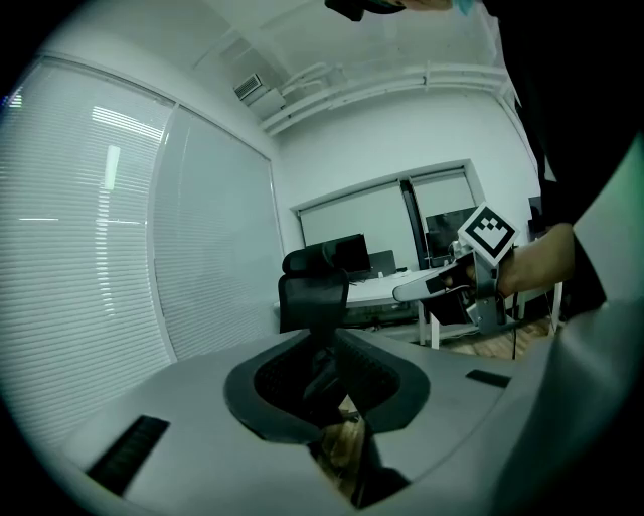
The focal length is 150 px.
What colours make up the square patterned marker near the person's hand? Black and white
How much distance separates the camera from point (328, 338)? 74 centimetres
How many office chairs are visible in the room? There is one office chair visible.
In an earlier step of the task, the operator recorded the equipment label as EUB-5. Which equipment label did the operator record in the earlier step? The operator recorded the equipment label EUB-5.
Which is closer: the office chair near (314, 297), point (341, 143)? the office chair near (314, 297)
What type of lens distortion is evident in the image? Fisheye distortion
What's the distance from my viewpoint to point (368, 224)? 180 centimetres
